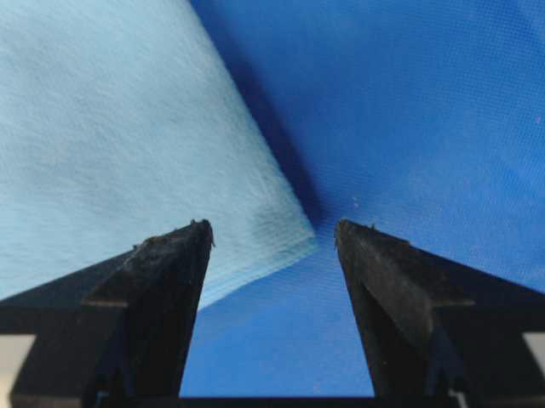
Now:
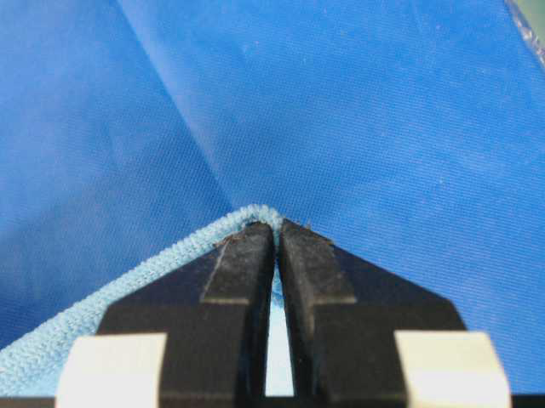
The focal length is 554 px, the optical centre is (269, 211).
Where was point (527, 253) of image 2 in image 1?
out of view
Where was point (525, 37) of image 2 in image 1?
out of view
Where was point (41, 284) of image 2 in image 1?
out of view
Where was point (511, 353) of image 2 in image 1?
out of view
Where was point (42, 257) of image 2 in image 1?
out of view
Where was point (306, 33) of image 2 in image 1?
out of view
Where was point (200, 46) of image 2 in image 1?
out of view
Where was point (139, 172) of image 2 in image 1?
out of view
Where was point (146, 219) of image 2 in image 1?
out of view
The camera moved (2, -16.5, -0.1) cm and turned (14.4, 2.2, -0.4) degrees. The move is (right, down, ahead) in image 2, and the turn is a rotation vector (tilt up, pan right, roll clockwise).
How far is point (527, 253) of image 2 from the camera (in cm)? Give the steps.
In image 1: out of view, so can't triangulate
Depth by eye: about 24.5 cm
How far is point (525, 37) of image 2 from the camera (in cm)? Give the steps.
In image 1: out of view, so can't triangulate
Depth by eye: about 26.6 cm
